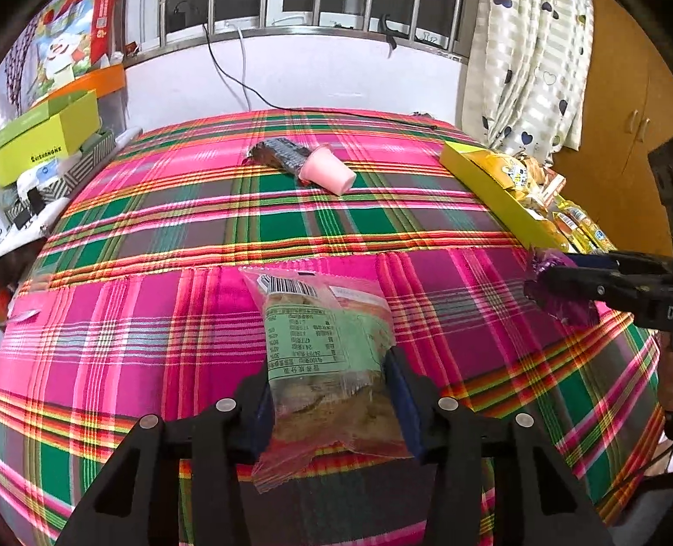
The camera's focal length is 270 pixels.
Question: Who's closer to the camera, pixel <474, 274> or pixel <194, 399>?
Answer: pixel <194, 399>

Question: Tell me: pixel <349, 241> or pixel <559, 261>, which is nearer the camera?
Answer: pixel <559, 261>

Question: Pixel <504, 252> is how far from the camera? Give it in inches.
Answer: roughly 8.6 inches

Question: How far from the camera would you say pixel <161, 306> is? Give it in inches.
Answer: roughly 5.8 inches

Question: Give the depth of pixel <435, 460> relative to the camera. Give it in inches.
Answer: roughly 2.4 inches

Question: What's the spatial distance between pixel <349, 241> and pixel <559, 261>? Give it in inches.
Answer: roughly 6.0 inches

